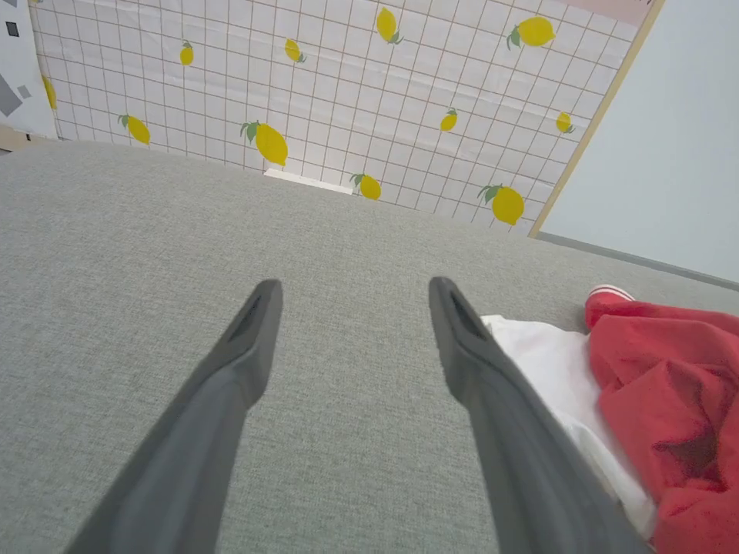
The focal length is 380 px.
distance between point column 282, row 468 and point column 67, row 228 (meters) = 0.234
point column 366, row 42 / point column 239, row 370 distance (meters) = 0.826
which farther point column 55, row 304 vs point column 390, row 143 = point column 390, row 143
